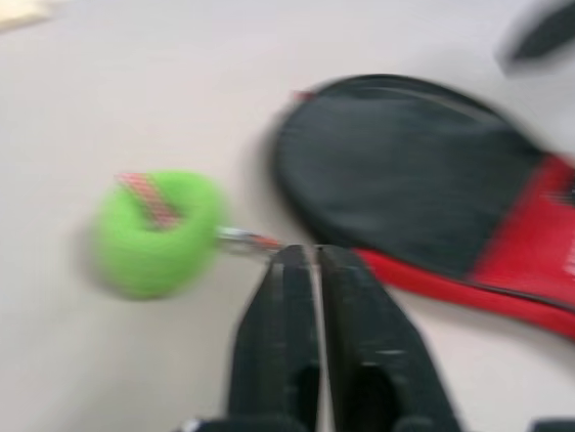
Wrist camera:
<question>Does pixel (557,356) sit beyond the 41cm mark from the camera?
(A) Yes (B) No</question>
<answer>B</answer>
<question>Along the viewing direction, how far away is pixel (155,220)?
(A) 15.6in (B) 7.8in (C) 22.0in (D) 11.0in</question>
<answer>B</answer>
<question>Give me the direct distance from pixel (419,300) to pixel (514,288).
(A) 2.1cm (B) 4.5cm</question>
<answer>B</answer>
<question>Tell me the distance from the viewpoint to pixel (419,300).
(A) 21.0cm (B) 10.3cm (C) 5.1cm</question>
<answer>A</answer>
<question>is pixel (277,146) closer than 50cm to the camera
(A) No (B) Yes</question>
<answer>B</answer>
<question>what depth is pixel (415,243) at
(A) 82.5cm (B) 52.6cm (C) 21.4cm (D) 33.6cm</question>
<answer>C</answer>
